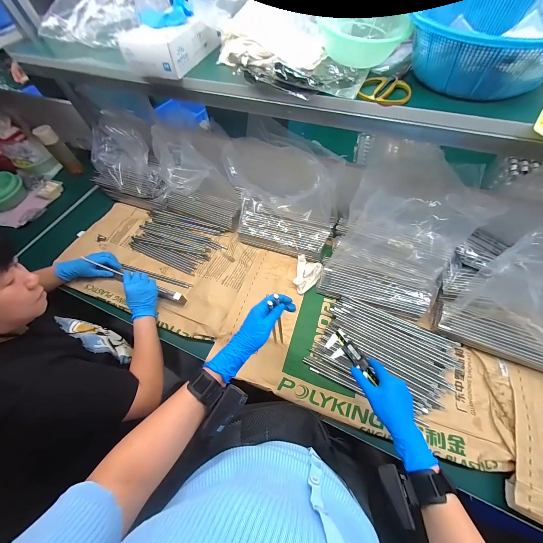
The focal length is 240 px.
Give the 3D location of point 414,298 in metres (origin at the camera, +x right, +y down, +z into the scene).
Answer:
(0.384, 0.074, 0.641)

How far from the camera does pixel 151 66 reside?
1.669 ft

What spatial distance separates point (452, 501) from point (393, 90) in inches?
25.53

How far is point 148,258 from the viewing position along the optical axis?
827mm

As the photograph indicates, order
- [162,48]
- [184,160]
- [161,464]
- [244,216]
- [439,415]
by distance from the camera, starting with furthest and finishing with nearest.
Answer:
1. [244,216]
2. [184,160]
3. [439,415]
4. [162,48]
5. [161,464]

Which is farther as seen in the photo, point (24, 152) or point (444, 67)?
point (24, 152)

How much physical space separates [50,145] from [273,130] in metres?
0.960

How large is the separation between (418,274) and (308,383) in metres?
0.415

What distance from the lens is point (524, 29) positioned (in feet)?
1.423

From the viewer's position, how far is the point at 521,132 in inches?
14.19

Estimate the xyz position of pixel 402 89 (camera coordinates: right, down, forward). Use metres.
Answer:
(0.240, -0.334, 0.437)

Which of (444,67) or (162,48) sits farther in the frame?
(162,48)

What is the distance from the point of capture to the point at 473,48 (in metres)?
0.342

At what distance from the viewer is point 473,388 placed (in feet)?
1.887

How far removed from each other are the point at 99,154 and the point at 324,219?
874 millimetres

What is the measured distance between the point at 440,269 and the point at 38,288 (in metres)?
0.969

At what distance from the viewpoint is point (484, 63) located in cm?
34.6

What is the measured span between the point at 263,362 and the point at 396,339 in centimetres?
35.5

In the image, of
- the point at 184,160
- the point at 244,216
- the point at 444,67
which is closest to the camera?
the point at 444,67

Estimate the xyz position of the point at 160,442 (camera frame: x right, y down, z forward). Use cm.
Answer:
(-14.8, 22.7, 31.6)

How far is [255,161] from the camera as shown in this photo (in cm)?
69.6

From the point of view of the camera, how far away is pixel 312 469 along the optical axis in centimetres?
33.7

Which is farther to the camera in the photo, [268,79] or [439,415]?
[439,415]
